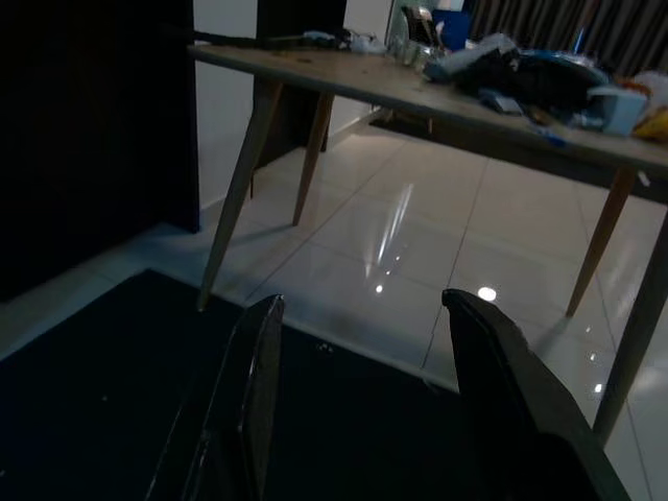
the surface at [628, 140] z distance from camera: 733 millimeters
greater camera distance (the surface at [634, 351], the surface at [477, 303]): the surface at [634, 351]
depth of the surface at [223, 43]: 935 millimeters
depth reading for the surface at [483, 117]: 725 millimeters
